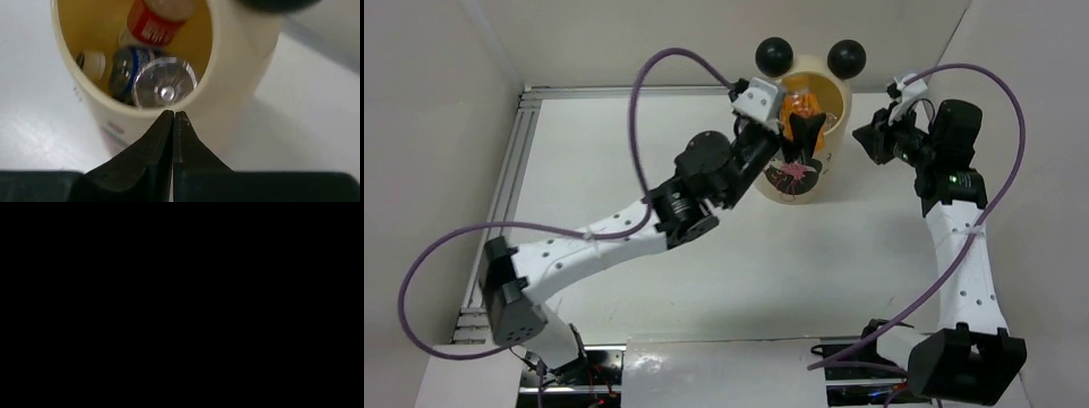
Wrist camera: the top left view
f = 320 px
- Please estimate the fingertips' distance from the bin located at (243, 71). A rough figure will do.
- Roughly 10 cm.
